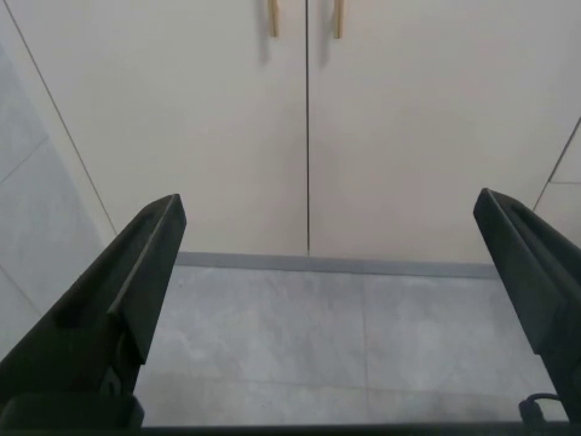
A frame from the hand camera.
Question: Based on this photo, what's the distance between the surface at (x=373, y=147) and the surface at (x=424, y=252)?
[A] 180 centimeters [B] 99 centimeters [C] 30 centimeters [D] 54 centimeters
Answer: C

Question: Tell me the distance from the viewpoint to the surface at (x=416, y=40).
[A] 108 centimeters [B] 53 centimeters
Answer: B

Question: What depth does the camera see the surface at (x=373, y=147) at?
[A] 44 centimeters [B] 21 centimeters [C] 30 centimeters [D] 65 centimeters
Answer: D

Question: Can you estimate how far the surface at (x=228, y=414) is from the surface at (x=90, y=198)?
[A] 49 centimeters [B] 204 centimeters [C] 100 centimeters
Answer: A

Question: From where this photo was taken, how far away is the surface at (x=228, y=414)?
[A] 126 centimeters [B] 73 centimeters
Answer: B

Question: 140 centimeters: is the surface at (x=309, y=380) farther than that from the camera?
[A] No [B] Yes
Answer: A

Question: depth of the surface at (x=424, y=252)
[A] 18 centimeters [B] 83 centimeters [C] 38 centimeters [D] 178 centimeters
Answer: B

